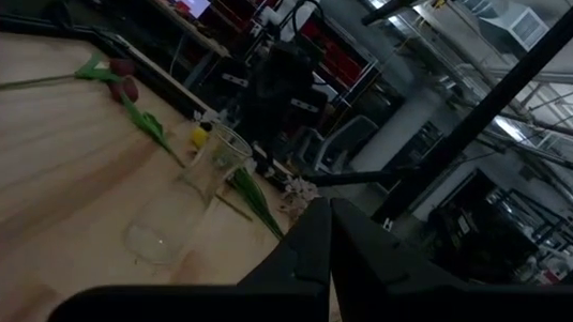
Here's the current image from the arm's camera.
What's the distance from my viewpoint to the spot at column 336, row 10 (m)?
It's about 4.476 meters away.
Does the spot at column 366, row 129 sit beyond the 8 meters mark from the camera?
No
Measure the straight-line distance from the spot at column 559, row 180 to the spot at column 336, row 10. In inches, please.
Roughly 146.1 inches in a straight line.
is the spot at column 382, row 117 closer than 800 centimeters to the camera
Yes
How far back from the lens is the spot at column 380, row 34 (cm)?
Approximately 459.1 centimeters.
